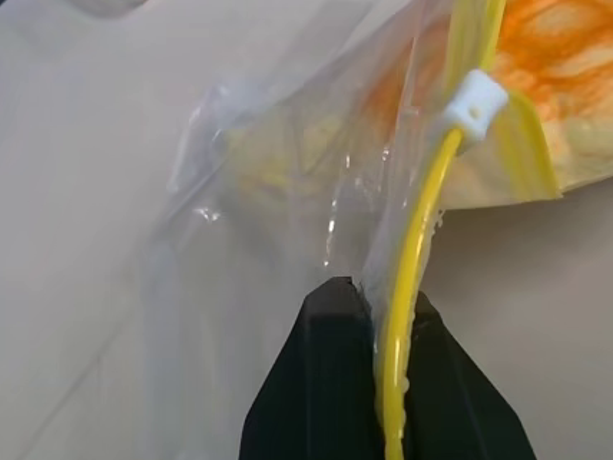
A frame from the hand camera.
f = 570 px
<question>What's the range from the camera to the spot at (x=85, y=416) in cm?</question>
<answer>20 cm</answer>
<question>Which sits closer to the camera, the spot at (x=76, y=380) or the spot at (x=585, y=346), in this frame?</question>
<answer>The spot at (x=585, y=346)</answer>
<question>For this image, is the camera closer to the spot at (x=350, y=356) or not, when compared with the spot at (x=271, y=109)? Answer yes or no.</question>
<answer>Yes</answer>
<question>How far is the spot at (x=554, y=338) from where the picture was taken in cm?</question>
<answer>16 cm</answer>
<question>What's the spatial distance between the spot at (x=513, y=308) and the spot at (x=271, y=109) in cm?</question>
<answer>13 cm</answer>
